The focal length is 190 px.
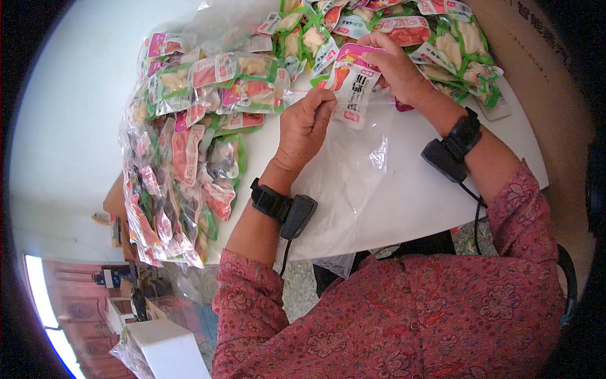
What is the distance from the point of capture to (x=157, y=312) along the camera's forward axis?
0.984 meters

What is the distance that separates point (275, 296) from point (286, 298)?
96.4 centimetres

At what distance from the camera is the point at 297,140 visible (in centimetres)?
24.1

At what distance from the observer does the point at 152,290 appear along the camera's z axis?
4.987 feet

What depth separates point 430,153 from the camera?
22.1 centimetres

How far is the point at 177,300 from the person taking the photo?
148.3 centimetres

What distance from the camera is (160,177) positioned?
14.01 inches

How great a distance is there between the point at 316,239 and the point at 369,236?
80mm

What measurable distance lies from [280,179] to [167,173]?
0.300 m

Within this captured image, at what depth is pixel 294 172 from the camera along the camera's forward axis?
272 mm

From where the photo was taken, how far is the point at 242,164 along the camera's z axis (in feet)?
1.209

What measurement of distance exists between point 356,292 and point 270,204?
224 mm

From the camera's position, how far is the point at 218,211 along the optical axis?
0.376m

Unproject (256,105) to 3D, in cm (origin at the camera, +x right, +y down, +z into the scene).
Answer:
(-9.7, -16.3, 34.5)

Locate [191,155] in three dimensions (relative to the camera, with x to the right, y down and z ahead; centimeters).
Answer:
(-24.4, -7.2, 36.0)

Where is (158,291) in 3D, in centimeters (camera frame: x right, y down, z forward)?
(-173.7, 120.9, 155.3)

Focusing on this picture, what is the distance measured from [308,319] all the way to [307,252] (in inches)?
4.16

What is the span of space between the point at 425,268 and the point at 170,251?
56.4 cm
